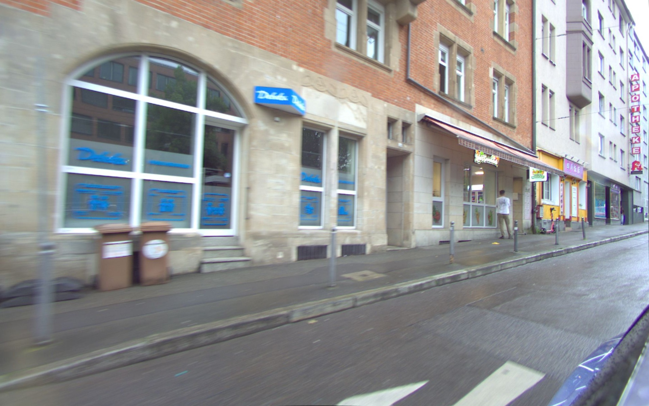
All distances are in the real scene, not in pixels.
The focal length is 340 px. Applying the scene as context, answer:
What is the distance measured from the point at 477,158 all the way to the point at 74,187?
1212 centimetres

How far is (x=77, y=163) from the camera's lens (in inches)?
203

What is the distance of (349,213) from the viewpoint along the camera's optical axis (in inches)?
344

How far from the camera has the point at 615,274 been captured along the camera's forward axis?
24.6 ft

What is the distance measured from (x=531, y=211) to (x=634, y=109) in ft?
82.6

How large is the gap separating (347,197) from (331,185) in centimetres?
80

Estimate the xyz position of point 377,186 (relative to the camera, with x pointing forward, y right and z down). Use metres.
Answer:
(9.01, 1.55, -0.32)

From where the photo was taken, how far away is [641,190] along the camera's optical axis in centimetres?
3263

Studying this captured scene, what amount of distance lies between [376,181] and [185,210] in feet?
16.2

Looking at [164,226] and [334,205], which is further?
[334,205]

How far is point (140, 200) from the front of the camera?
5699 mm

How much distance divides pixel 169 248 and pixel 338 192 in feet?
13.0

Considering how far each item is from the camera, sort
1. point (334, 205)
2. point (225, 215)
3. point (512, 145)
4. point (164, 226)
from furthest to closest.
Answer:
point (512, 145)
point (334, 205)
point (225, 215)
point (164, 226)

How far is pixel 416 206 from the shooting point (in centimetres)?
1006

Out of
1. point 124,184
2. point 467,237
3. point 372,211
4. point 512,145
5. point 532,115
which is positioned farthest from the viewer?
point 532,115

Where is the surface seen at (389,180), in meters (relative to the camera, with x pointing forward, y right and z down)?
(10.71, 2.21, -0.58)

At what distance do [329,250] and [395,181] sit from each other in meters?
3.87

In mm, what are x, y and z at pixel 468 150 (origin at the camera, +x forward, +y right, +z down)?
(11950, 5280, -1684)

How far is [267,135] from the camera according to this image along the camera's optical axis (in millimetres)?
6916

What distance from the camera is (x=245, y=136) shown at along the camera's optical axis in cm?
700

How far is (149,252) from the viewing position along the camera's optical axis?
5.02 metres

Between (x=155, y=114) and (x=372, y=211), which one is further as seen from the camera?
(x=155, y=114)
